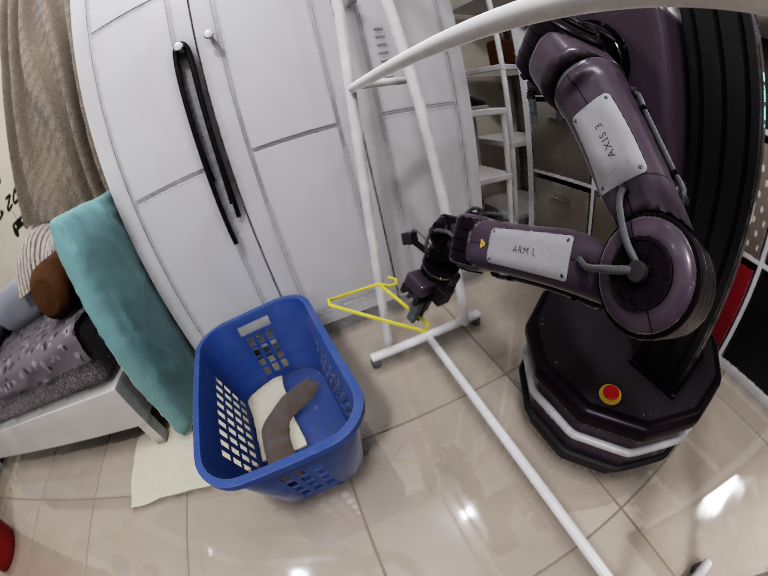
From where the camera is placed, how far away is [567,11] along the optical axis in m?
0.110

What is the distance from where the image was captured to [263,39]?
1.993ft

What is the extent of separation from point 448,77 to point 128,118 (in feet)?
3.312

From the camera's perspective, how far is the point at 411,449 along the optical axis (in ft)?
2.307

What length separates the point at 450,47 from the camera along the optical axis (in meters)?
0.238

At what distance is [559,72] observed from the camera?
0.223 meters

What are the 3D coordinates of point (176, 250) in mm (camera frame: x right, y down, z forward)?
(-655, -118, 804)

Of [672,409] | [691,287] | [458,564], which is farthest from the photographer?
[458,564]

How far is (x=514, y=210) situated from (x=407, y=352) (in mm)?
1009

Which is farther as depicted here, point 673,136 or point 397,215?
point 397,215

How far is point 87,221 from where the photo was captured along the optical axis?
0.529m

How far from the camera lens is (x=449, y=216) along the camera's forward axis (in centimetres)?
48.3

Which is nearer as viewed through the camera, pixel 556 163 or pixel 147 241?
pixel 147 241

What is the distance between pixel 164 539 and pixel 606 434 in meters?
1.139

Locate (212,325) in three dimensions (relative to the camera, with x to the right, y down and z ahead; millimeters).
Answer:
(-610, 133, 962)

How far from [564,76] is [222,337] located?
1.024 metres

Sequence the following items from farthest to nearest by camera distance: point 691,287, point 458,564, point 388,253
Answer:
point 388,253 → point 458,564 → point 691,287

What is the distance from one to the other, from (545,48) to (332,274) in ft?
2.980

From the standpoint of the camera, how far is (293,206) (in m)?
0.881

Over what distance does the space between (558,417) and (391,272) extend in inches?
29.71

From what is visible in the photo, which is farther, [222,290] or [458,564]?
[222,290]

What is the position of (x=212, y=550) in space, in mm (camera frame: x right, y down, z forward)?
(-443, 678, 488)

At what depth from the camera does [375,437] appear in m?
0.754
